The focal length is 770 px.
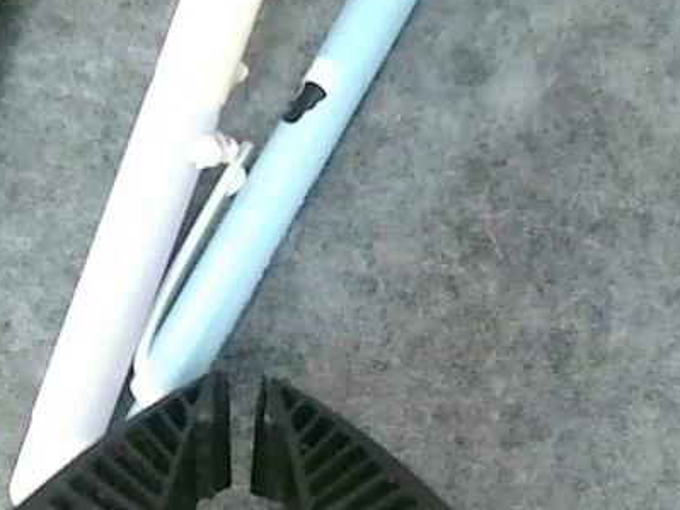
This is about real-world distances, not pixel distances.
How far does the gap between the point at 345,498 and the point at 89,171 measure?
0.237 feet

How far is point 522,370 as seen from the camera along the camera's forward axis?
0.476ft

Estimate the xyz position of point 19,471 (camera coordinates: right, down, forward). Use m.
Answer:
(-0.051, 0.035, 0.119)

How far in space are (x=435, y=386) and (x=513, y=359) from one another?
16 millimetres

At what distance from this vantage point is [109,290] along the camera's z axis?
0.383 feet

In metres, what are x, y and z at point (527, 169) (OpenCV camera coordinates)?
(0.035, -0.016, 0.148)

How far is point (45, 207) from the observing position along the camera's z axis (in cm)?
12.9

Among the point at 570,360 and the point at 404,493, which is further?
the point at 570,360

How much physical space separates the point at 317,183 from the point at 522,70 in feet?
0.147

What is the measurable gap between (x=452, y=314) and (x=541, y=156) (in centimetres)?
3.4

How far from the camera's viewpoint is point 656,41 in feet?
0.514

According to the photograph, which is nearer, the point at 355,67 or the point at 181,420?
the point at 181,420

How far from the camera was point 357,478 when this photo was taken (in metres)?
0.101

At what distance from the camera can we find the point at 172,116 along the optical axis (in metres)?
0.118

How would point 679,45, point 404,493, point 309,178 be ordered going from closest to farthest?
point 404,493 → point 309,178 → point 679,45

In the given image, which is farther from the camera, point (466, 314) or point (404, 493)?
point (466, 314)

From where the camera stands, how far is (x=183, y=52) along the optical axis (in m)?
0.119

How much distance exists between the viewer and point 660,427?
15.1 centimetres

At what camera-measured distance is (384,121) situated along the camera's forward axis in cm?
14.3

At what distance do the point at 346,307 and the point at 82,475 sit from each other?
0.057m

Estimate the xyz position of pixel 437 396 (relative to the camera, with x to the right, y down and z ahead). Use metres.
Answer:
(0.017, 0.025, 0.141)

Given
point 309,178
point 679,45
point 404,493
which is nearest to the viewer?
point 404,493

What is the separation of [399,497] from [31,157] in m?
0.083
